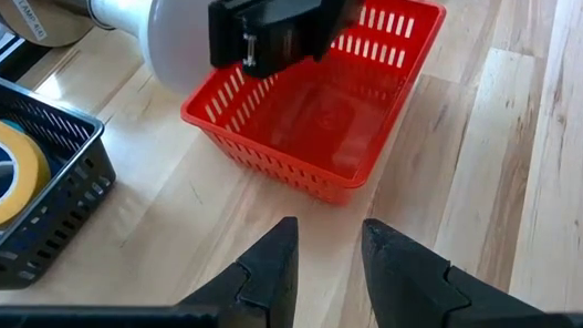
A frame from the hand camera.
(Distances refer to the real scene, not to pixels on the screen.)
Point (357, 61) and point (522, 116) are 131mm apart.
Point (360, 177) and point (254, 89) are 122mm apart.
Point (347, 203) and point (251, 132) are 91mm apart.
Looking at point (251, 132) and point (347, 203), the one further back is point (251, 132).
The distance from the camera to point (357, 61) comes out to 296mm.
